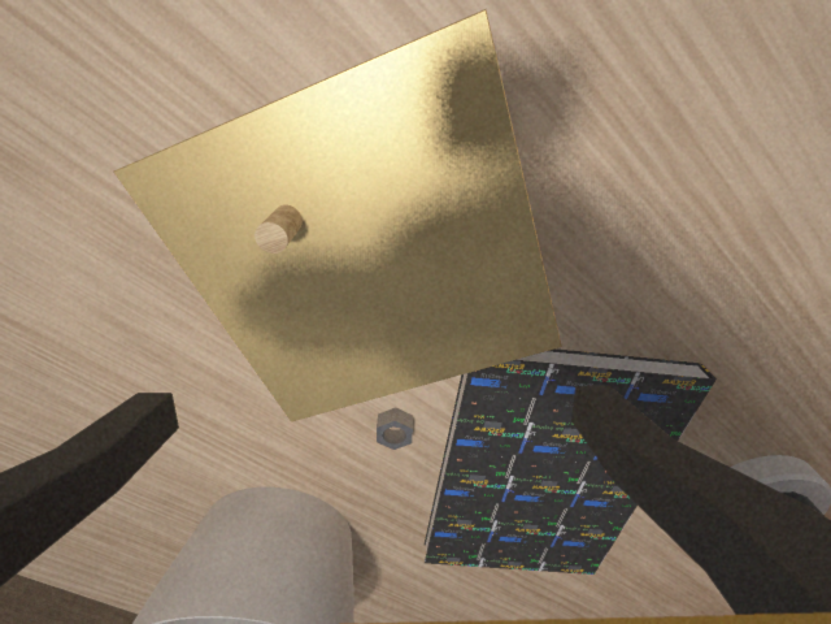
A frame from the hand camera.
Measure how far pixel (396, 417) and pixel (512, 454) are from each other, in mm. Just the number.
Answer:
88
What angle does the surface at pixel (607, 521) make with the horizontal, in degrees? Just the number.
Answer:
0
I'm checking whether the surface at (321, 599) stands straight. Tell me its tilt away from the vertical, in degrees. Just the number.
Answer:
7
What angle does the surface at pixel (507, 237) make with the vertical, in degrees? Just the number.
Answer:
90
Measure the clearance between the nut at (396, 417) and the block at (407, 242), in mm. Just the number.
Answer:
58
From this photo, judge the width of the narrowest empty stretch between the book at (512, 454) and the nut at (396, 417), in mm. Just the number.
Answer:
28
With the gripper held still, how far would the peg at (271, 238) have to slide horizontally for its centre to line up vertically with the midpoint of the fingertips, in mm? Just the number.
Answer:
49
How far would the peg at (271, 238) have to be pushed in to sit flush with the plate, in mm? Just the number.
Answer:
22
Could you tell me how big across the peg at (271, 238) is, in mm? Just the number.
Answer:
12
